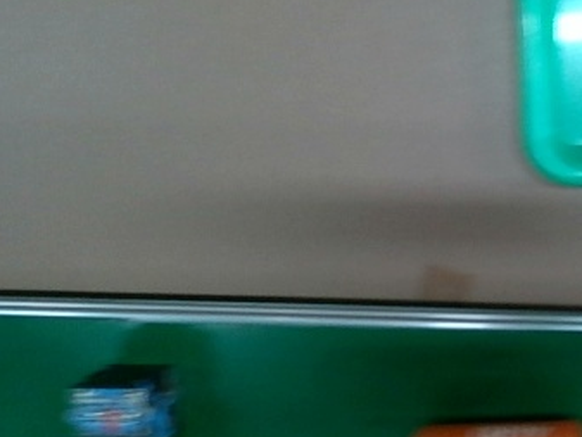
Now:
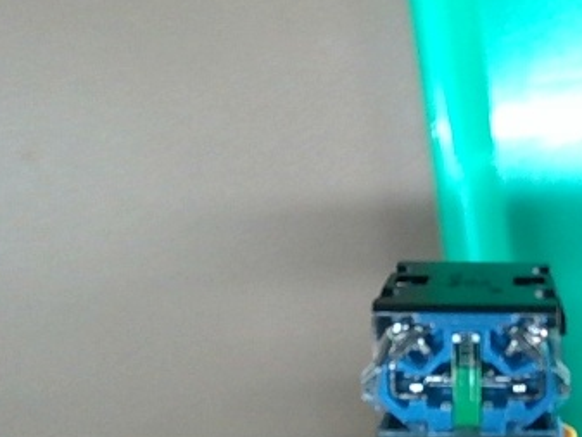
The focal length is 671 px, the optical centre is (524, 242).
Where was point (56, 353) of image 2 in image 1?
[202, 43]
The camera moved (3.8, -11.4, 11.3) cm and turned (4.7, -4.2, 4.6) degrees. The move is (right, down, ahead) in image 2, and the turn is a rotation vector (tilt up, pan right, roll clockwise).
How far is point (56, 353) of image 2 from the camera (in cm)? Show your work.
In image 1: (202, 43)
Lens distortion: too large to triangulate
Depth by eye: about 27.9 cm
